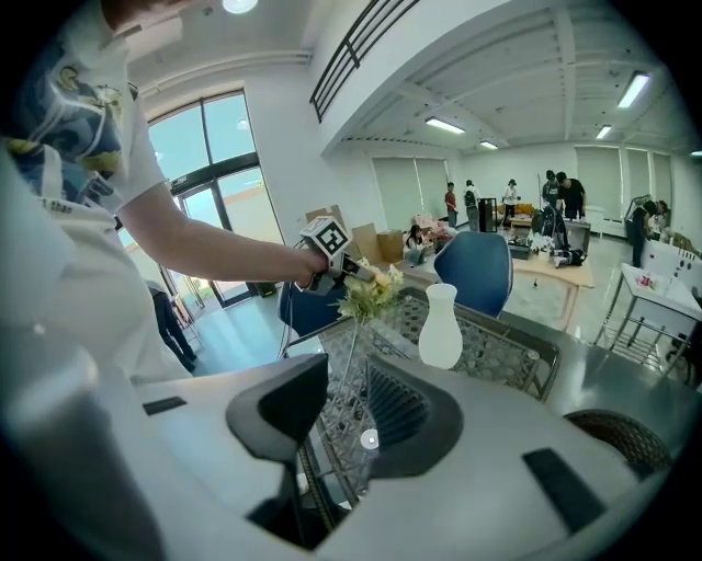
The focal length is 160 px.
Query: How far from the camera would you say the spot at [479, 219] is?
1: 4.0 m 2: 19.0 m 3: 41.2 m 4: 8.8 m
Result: 1
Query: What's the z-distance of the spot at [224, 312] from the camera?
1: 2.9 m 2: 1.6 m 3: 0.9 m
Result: 1
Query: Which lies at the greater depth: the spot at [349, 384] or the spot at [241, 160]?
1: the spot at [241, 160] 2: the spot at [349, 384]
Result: 1
